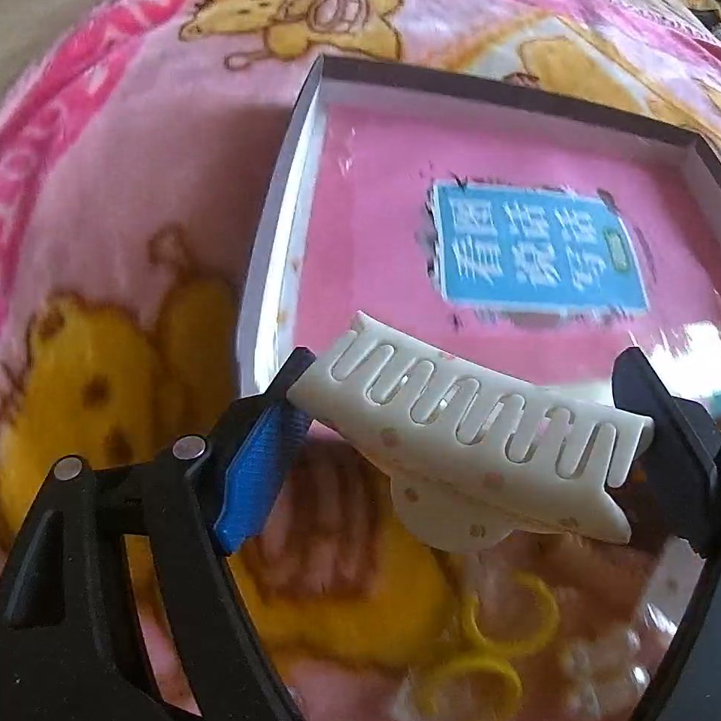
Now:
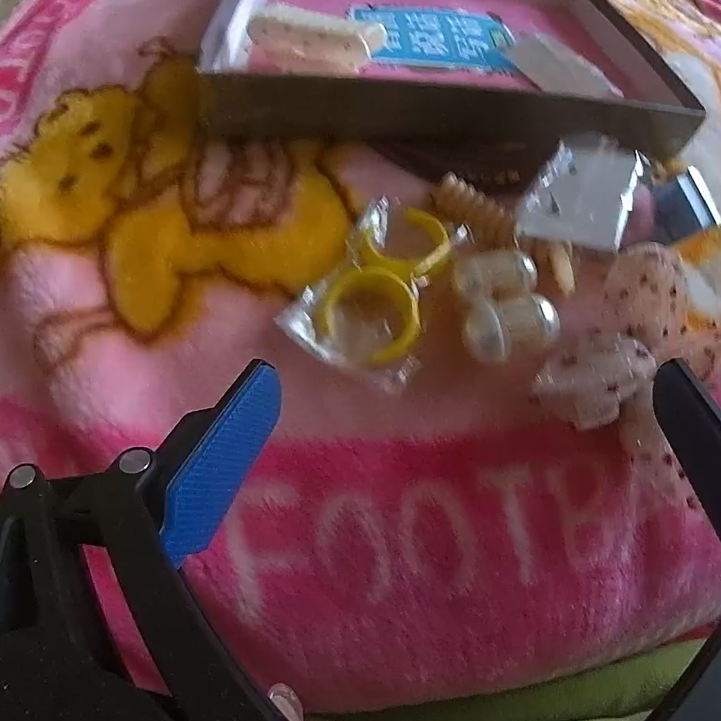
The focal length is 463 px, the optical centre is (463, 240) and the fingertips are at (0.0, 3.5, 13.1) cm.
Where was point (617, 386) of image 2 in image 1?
out of view
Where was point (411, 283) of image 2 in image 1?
[516, 666]
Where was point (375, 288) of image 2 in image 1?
[479, 672]
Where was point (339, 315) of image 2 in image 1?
[443, 697]
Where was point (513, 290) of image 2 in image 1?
[614, 673]
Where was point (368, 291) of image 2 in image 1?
[472, 673]
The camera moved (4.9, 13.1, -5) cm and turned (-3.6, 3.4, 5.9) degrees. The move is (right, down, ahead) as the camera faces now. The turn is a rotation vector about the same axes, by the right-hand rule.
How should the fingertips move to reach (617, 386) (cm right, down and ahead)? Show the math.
In image 1: out of view, so can't triangulate
Depth: about 15.0 cm
Right of the camera: about 5.4 cm
Down from the camera: about 5.1 cm
From the fingertips = (right, down, depth) - fingertips = (5.4, 5.1, 15.0) - (0.0, 3.5, 13.1) = (5.4, 1.6, 1.9) cm
Is that point where the fingertips would close? no
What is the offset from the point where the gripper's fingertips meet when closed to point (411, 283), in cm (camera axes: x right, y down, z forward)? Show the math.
In image 1: (516, 666)
Lens distortion: too large to triangulate
Depth: about 17.5 cm
Right of the camera = (x - centre x) * depth / focal length = (411 - 463) * 17.5 / 463 = -2.0 cm
Down from the camera = (y - centre y) * depth / focal length = (283 - 240) * 17.5 / 463 = 1.6 cm
From the fingertips = (right, down, depth) - fingertips = (-2.0, 1.6, 17.5) - (0.0, 3.5, 13.1) = (-2.0, -1.9, 4.4) cm
Is that point where the fingertips would close? no
